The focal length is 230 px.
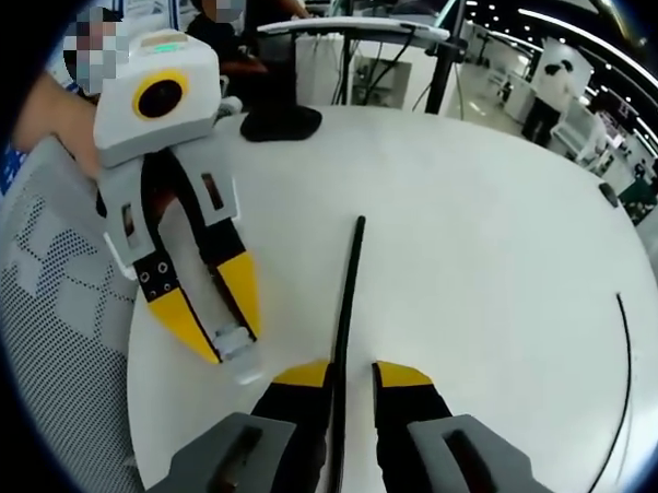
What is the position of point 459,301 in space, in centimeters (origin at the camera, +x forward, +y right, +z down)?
(14.1, 9.2, 3.8)

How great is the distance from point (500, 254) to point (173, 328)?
24.3 centimetres

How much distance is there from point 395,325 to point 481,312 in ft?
0.225

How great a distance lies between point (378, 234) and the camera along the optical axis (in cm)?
17.2

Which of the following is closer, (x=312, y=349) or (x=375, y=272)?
(x=312, y=349)

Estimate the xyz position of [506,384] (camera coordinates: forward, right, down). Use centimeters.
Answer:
(10.4, 12.2, 9.7)

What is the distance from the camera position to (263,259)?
160mm

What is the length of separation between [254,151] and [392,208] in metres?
0.164

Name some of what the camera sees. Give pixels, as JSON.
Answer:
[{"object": "thin black cable", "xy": [350, 286]}]

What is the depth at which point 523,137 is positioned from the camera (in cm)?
203.1

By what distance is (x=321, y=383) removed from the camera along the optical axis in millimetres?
81

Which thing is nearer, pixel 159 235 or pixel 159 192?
pixel 159 235

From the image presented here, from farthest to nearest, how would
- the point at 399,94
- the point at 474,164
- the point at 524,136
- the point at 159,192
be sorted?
the point at 524,136 > the point at 399,94 > the point at 474,164 > the point at 159,192

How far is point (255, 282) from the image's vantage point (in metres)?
0.125

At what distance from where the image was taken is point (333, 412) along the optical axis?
0.104 metres

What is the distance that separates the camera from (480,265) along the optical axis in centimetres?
15.7

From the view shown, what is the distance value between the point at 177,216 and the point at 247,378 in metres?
0.157

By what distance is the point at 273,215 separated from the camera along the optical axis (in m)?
0.182
